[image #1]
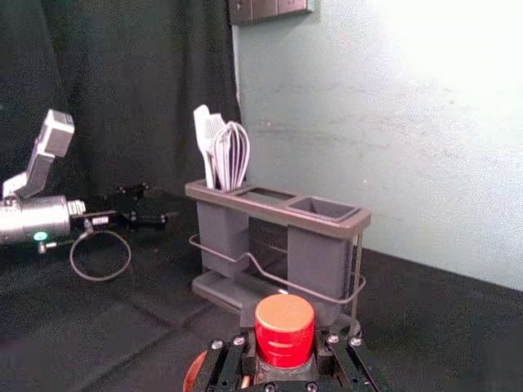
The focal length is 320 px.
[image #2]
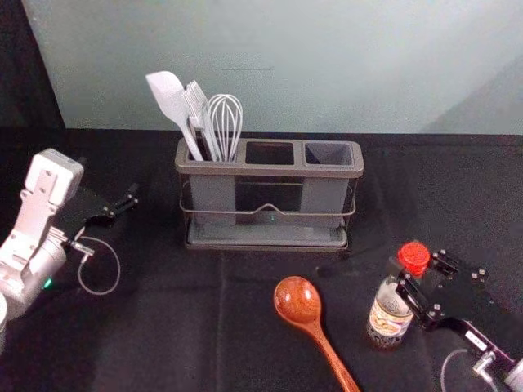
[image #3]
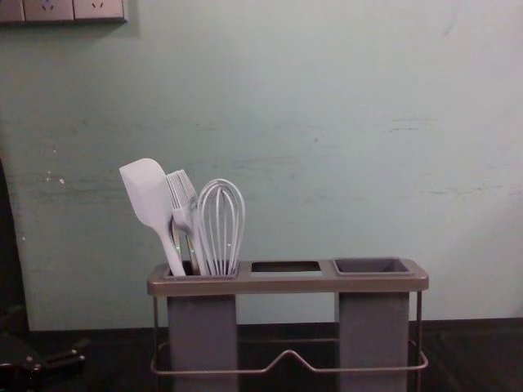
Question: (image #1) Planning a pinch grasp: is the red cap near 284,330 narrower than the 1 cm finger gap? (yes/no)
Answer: no

